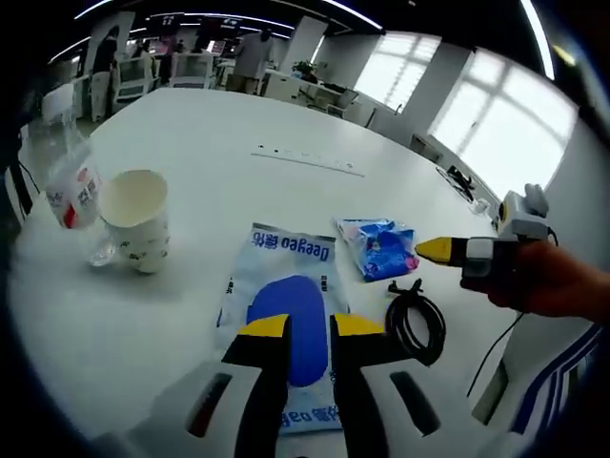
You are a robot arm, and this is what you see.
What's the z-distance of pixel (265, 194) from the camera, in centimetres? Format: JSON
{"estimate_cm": 29.7}
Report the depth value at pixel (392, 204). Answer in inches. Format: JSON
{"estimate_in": 17.5}
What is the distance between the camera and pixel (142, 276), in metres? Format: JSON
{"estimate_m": 0.144}
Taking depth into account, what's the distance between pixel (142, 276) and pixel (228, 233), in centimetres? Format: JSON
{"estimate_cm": 11.4}
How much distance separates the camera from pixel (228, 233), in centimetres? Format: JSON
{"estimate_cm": 22.4}
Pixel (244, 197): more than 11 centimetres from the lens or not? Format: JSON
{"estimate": true}
